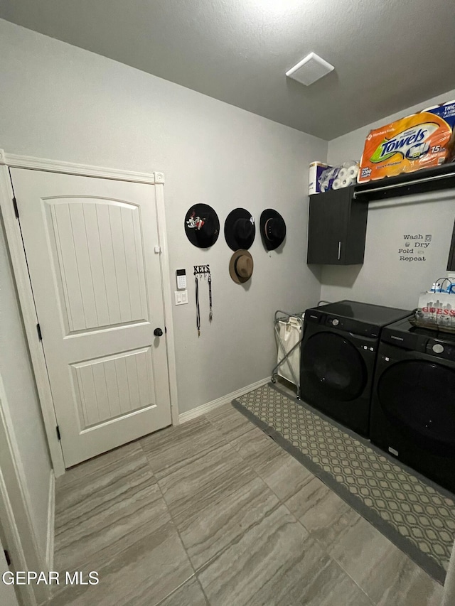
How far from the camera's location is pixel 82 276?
161 cm

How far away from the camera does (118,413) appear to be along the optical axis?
6.21ft

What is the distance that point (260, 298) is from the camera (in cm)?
256

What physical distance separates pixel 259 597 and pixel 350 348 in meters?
1.58

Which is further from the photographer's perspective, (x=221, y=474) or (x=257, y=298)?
(x=257, y=298)

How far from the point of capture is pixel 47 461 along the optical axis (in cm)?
161

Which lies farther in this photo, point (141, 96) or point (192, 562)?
point (141, 96)

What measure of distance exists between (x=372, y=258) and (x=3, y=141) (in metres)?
3.09

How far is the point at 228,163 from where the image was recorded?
6.89 feet

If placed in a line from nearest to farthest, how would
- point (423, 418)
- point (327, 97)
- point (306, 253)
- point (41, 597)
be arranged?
point (41, 597)
point (423, 418)
point (327, 97)
point (306, 253)

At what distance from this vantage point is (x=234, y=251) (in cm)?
225

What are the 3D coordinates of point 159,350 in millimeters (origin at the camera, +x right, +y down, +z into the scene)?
(-574, 402, 1999)

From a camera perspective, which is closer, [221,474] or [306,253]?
[221,474]

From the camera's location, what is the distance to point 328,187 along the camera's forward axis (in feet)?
8.34

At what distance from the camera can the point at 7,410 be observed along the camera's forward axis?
0.94 metres

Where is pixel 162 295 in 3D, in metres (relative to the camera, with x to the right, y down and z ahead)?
(-0.53, -0.06, 1.94)

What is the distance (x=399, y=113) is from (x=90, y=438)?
3.83 m

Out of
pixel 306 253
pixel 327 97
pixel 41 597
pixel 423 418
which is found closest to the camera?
pixel 41 597

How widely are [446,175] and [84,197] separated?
260cm

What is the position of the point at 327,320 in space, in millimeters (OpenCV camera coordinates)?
(900, 154, 2131)

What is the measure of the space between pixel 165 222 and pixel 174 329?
88cm

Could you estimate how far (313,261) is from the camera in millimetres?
2762

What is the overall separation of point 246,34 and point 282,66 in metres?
0.36
